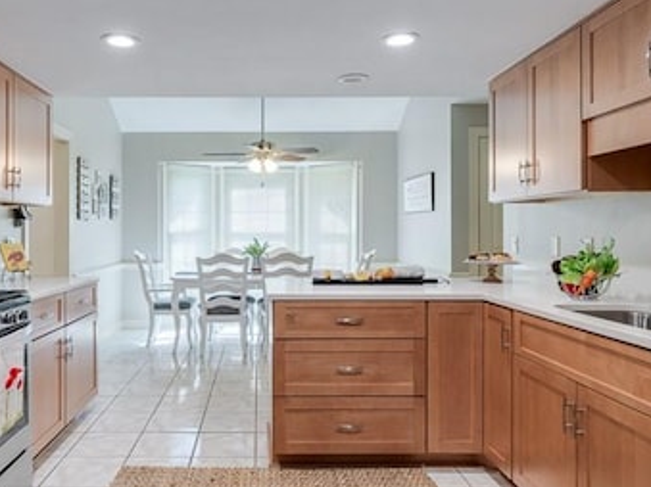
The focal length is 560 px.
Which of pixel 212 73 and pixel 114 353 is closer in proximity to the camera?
pixel 212 73

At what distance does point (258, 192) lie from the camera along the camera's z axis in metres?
7.24

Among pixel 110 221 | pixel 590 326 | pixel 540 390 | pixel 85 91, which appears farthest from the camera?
pixel 110 221

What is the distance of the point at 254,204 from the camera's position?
7.24 metres

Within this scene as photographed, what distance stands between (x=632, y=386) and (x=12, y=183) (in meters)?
2.88

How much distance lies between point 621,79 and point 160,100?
5.16 m

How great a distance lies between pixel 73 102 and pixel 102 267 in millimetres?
1884

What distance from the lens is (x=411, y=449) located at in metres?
2.86

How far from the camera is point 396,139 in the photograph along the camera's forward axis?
7204mm

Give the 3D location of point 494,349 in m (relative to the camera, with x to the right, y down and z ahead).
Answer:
(0.78, 0.50, 2.79)

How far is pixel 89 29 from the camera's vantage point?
2362 millimetres

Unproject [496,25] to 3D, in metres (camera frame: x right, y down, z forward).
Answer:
(0.75, -0.98, 2.57)

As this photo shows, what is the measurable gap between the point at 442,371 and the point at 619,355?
107 centimetres

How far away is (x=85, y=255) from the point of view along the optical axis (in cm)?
532

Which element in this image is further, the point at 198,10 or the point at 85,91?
the point at 85,91

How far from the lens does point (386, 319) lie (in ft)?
9.26

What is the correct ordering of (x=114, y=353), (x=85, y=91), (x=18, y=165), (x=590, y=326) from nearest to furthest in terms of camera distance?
(x=590, y=326) < (x=18, y=165) < (x=85, y=91) < (x=114, y=353)

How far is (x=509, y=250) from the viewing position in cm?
397

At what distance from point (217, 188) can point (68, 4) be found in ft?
16.6

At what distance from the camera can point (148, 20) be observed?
229 cm

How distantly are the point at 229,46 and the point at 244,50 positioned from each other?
0.32ft

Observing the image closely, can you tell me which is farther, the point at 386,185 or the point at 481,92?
the point at 386,185

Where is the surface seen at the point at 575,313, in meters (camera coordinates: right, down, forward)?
(0.93, 0.26, 2.28)
